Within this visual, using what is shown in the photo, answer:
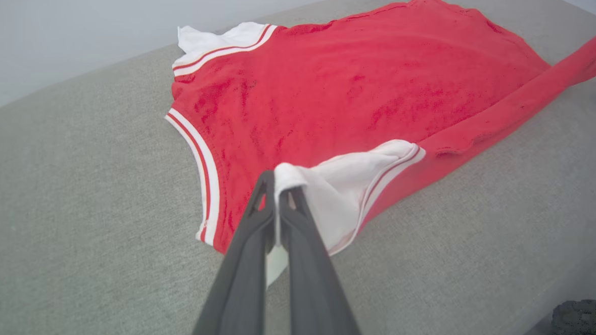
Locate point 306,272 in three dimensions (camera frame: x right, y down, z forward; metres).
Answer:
(0.002, 0.027, 0.066)

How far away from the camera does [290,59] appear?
1.050 ft

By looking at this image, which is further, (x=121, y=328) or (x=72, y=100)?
(x=72, y=100)

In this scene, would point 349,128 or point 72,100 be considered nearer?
point 349,128

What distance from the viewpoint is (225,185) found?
22.1 centimetres

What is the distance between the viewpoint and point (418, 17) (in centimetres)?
36.8

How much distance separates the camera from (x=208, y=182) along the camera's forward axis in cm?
22.3

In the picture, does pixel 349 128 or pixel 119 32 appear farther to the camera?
pixel 119 32

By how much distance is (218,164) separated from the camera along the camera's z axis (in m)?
0.232

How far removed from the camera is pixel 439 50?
12.53 inches

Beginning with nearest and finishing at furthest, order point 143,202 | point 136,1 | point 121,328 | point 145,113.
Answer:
point 121,328
point 143,202
point 145,113
point 136,1

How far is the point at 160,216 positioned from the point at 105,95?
0.218 metres

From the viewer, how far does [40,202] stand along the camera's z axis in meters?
0.223

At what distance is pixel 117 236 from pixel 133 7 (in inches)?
19.19

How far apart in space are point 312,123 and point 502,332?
0.747 feet

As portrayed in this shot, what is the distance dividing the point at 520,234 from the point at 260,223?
0.246 meters

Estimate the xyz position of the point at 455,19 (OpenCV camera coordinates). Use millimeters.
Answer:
(239, -224, 364)

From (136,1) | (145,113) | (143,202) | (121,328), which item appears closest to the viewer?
(121,328)

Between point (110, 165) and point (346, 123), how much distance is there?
0.802 ft

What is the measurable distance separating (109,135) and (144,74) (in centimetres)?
11.7

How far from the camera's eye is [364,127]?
25.3cm

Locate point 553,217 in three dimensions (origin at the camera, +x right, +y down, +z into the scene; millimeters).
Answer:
(229, 45, 220)

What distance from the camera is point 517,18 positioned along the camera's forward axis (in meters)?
0.372
